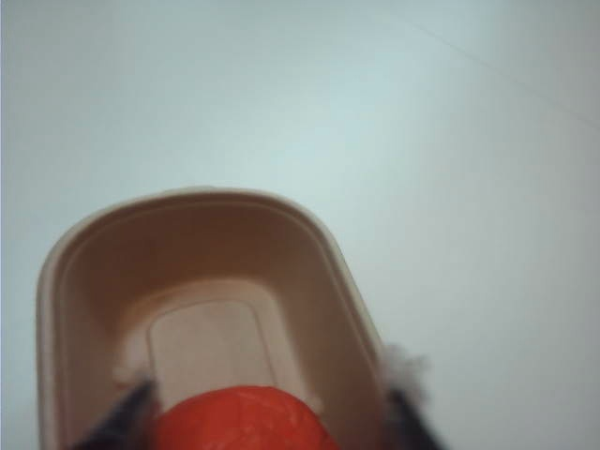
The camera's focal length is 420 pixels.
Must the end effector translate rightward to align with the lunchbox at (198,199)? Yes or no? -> no
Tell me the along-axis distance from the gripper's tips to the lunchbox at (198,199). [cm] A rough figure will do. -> 11
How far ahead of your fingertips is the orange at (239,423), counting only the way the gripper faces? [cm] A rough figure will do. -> 1
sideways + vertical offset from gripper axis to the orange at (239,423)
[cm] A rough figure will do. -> left 1, then down 2
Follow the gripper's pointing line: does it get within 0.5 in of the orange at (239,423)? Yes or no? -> no
